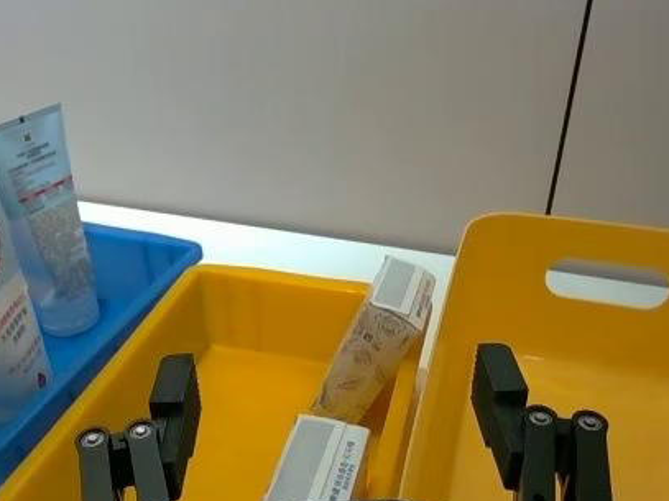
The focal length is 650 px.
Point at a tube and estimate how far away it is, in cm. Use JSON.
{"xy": [23, 150], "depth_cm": 41.0}
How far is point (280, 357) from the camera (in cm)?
47.9
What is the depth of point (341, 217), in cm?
61.3
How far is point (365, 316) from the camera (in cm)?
36.6
